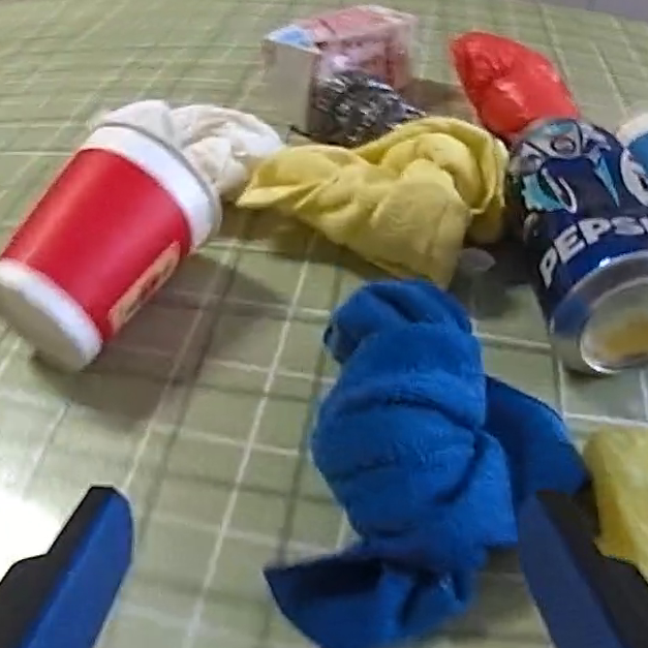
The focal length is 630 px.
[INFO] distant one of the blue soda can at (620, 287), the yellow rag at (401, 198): the yellow rag
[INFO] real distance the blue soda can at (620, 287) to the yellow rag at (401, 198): 9.0 centimeters
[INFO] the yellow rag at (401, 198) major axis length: 8.9 centimeters
